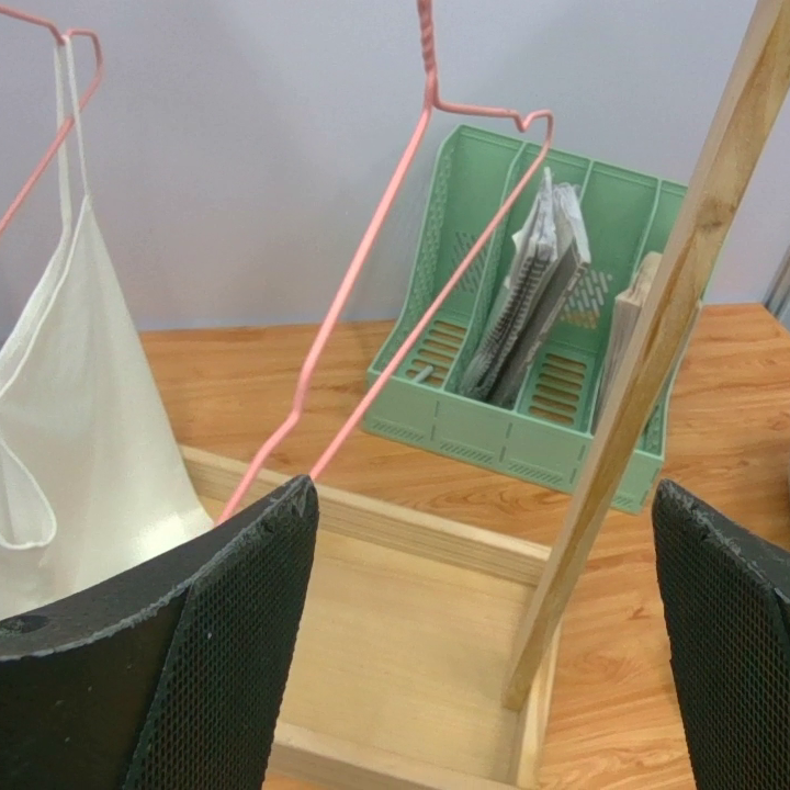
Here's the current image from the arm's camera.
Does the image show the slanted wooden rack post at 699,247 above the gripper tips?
yes
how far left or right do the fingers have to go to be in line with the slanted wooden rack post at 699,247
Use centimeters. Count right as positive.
9.3
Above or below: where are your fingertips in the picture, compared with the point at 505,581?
above
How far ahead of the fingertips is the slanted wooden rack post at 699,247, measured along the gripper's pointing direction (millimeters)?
174
